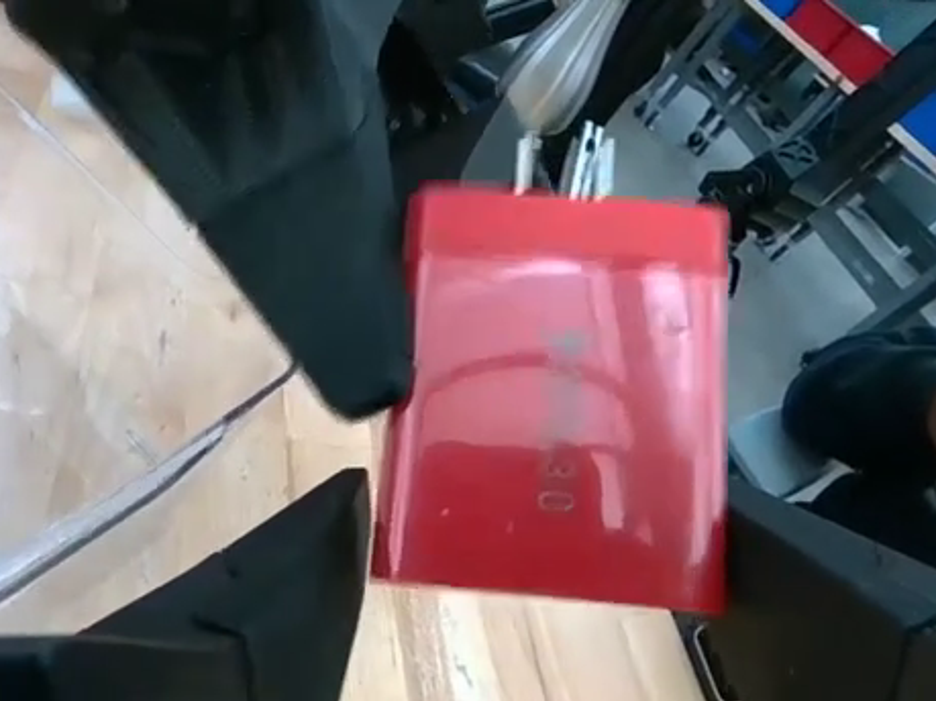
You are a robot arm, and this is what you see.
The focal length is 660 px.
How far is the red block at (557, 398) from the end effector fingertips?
around 2.3cm

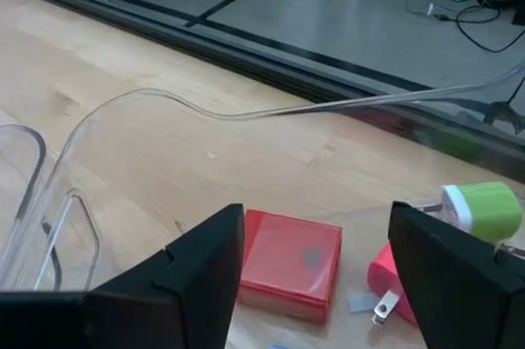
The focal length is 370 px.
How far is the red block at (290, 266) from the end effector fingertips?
around 8.3cm

